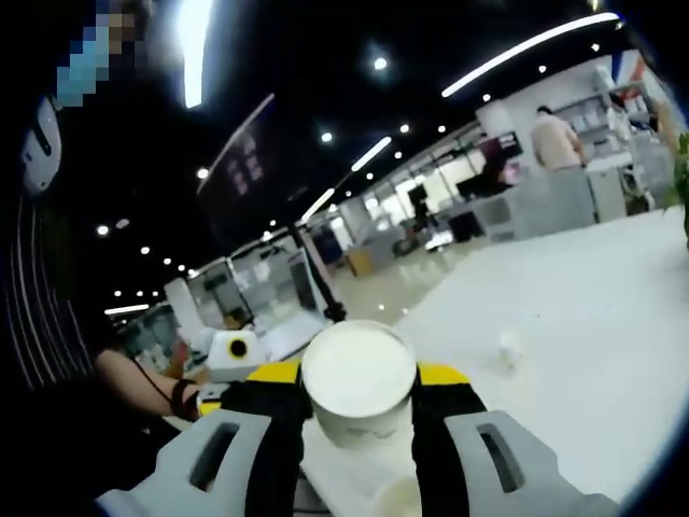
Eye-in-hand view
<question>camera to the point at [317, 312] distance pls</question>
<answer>71 centimetres</answer>
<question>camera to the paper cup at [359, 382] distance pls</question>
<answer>9 centimetres</answer>
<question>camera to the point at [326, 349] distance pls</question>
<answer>10 centimetres</answer>
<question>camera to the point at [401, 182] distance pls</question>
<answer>548 centimetres</answer>
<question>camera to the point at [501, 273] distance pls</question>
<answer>75 centimetres</answer>
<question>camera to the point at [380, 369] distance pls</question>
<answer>9 centimetres</answer>
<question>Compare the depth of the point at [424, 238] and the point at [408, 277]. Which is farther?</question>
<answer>The point at [424, 238]</answer>
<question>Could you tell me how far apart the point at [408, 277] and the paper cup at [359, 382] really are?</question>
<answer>430 centimetres</answer>
